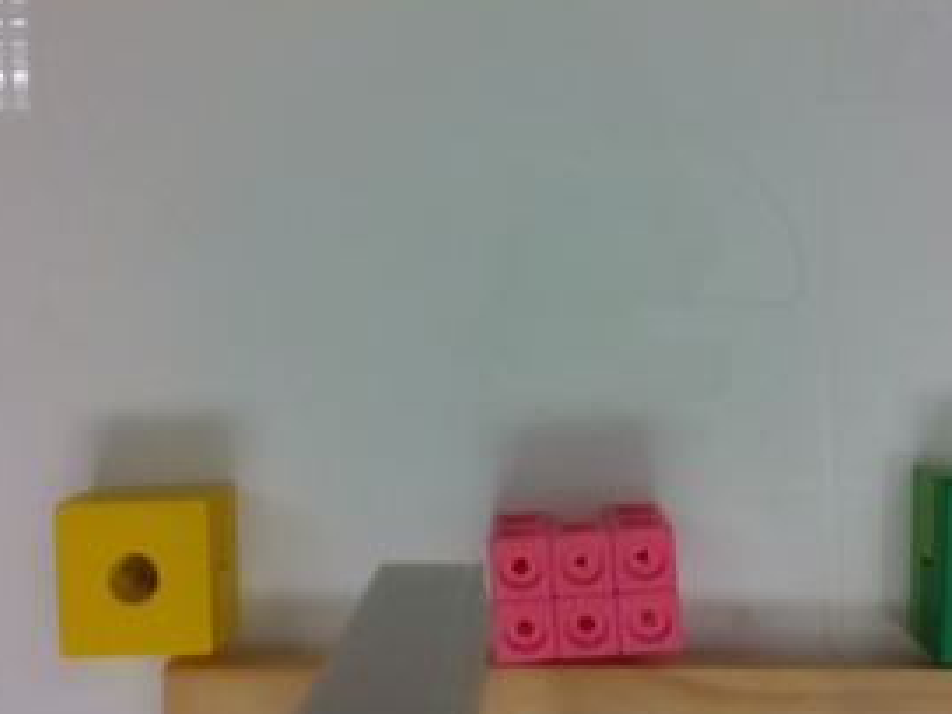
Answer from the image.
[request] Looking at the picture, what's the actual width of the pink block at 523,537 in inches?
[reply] 0.7 in.
